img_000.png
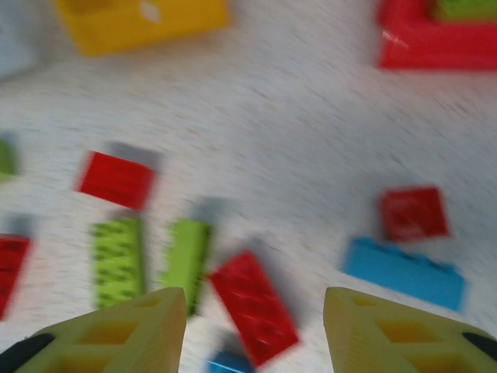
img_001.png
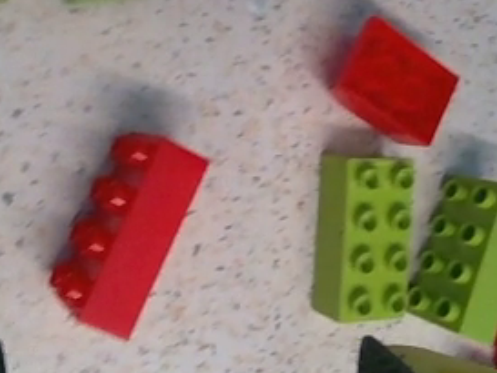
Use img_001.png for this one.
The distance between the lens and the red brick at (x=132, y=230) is 22.2 cm.
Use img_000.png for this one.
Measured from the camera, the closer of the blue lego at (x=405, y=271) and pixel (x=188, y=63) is the blue lego at (x=405, y=271).
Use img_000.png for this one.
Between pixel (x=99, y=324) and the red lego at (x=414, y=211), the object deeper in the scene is the red lego at (x=414, y=211).
